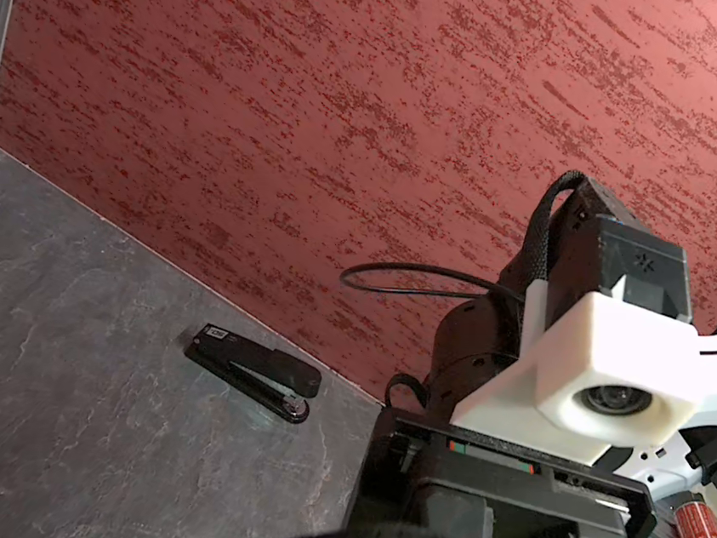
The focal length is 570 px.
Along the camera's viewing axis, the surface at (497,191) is 27 in out.
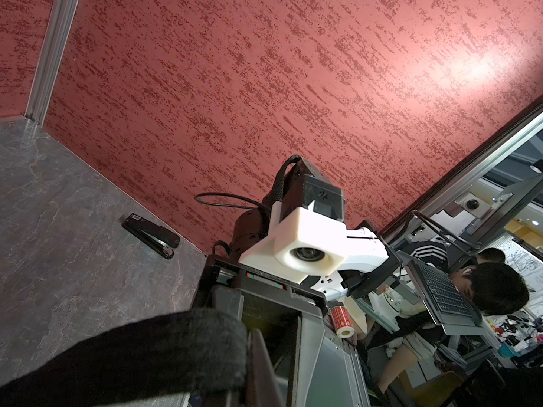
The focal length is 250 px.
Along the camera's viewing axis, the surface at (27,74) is 23 in out.
